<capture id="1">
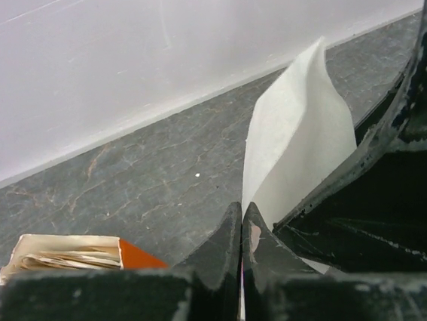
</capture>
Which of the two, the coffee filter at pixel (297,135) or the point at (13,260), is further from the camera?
The point at (13,260).

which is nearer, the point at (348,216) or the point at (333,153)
The point at (348,216).

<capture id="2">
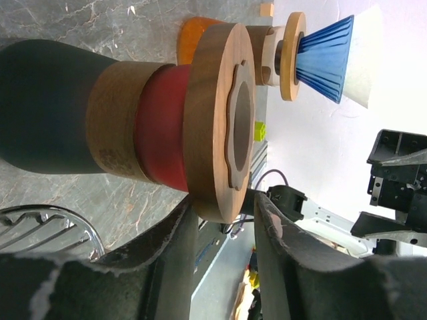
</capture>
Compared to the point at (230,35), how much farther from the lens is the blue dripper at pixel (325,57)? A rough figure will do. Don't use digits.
Seven inches.

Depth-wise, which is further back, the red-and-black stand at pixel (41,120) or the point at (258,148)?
The point at (258,148).

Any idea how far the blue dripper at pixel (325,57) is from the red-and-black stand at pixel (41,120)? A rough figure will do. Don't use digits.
Ten inches.

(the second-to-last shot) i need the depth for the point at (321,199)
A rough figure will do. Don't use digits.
Four inches.

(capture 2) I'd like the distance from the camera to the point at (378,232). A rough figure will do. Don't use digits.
Twelve inches.

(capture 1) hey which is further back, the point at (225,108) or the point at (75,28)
The point at (225,108).

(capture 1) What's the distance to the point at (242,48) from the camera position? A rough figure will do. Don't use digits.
Twenty-three inches.

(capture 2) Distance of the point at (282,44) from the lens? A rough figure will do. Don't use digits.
Twelve inches.

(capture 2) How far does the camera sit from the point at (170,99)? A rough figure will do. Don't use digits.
Five inches.

